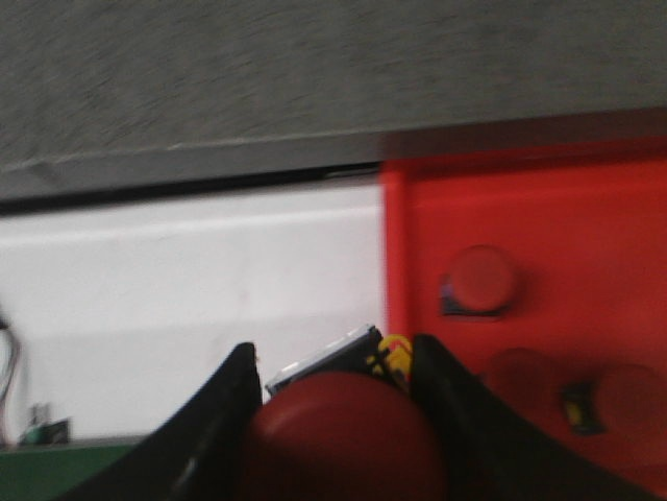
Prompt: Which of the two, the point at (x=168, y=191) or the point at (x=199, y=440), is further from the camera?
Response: the point at (x=168, y=191)

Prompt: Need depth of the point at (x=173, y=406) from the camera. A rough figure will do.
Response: 357 millimeters

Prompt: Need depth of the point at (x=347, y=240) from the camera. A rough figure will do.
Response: 375 millimeters

